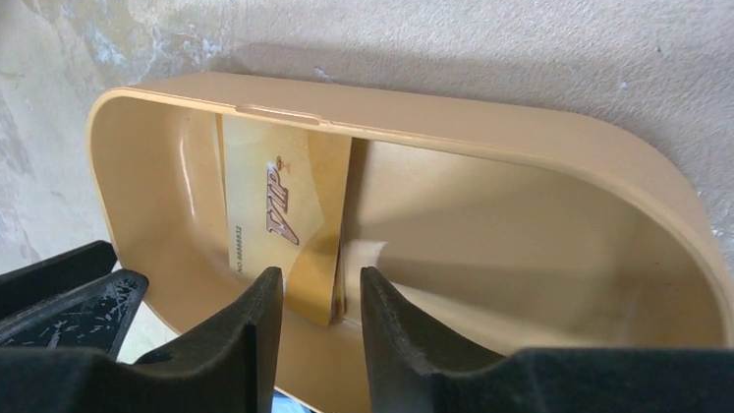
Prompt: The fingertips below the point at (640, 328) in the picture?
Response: no

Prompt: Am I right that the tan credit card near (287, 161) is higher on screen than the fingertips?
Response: yes

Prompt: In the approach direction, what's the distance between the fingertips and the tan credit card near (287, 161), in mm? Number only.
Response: 28

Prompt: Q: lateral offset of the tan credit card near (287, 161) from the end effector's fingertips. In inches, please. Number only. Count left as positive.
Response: +0.4

